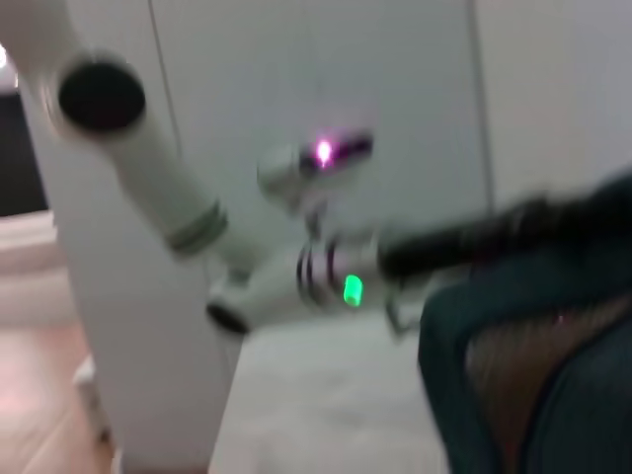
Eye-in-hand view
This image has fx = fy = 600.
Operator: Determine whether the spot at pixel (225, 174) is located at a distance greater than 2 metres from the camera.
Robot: no
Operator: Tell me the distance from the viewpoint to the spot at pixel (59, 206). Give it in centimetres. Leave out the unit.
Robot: 149.5
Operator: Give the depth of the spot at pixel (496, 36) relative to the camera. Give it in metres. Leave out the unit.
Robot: 1.218
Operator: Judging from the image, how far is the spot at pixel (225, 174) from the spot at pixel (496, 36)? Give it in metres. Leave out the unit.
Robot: 0.659
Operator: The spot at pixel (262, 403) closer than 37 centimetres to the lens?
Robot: no
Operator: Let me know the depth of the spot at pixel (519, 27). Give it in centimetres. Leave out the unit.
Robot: 111.1
